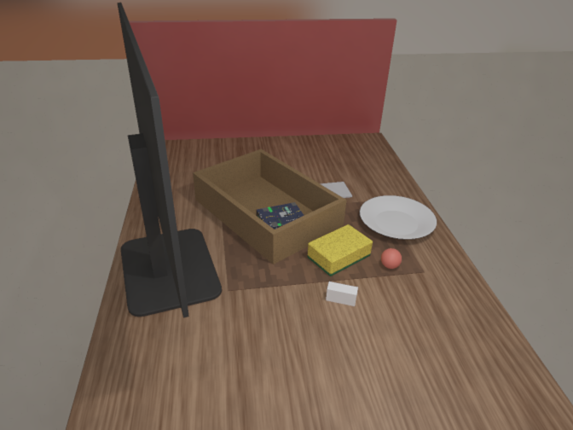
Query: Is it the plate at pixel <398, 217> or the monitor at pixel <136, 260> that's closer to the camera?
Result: Between the plate at pixel <398, 217> and the monitor at pixel <136, 260>, the lens is nearest to the monitor.
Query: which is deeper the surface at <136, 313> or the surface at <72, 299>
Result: Comparing the surface at <136, 313> with the surface at <72, 299>, the object at greater depth is the surface at <72, 299>.
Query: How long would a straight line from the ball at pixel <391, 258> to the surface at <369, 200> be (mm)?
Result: Taking depth into account, the ball at pixel <391, 258> and the surface at <369, 200> are 224 mm apart.
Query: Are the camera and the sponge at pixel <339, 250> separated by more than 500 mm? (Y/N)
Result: Y
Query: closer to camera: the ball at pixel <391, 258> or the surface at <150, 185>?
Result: Out of the ball at pixel <391, 258> and the surface at <150, 185>, closest to the camera is the surface at <150, 185>.
